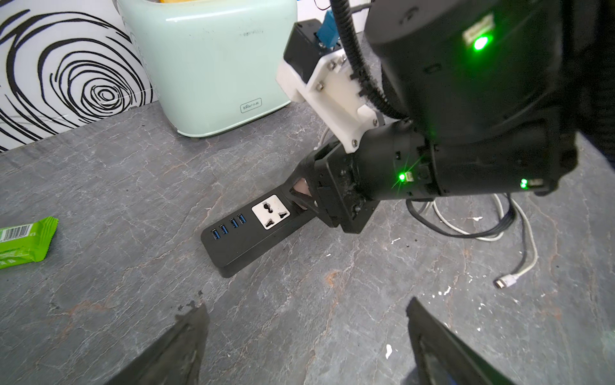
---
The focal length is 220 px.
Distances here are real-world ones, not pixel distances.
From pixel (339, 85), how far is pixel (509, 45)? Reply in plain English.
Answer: They're about 104 millimetres apart.
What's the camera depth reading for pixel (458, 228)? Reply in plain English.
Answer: 297 millimetres or so.
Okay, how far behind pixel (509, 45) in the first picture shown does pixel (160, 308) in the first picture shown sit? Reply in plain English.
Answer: by 150 millimetres
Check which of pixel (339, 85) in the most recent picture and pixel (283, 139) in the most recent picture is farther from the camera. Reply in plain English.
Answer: It's pixel (283, 139) in the most recent picture.
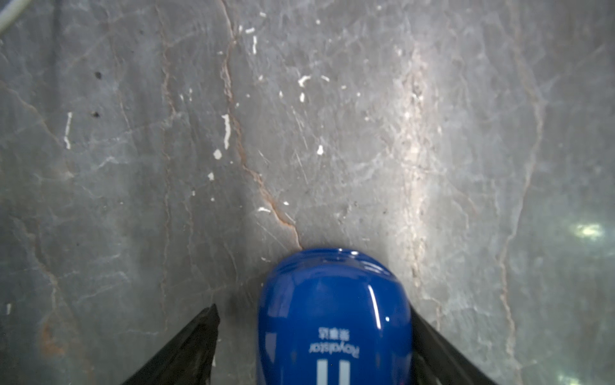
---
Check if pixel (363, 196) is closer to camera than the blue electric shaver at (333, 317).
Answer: no
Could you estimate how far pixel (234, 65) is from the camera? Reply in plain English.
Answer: Pixel (234, 65) sits about 91 millimetres away.
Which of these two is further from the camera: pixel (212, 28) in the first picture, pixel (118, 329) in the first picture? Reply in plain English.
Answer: pixel (212, 28) in the first picture
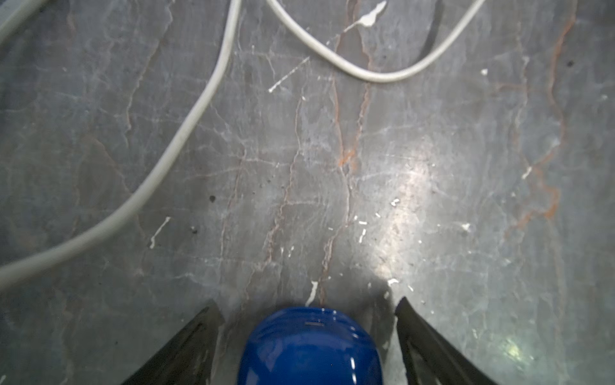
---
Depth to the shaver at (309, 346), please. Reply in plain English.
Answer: 78 millimetres or so.
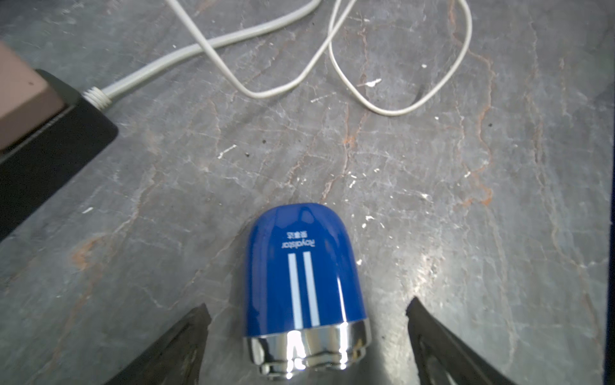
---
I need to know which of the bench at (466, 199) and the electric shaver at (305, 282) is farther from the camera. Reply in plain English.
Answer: Farther: the bench
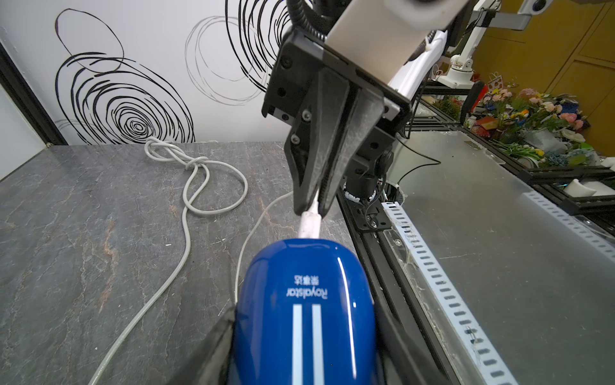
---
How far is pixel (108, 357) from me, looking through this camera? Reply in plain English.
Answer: It's about 244 millimetres away.
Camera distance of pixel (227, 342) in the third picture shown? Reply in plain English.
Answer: 98 millimetres, roughly.
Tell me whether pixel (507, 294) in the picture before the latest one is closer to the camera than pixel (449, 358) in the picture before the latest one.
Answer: no
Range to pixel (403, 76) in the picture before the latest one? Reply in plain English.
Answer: About 191 millimetres.
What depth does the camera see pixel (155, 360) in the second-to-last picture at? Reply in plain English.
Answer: 64 millimetres from the camera.
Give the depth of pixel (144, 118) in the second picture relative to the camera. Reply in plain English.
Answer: Roughly 95 millimetres.
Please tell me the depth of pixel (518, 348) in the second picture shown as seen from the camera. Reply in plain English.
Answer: Around 95 millimetres.
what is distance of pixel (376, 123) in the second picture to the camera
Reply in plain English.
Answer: About 90 millimetres.
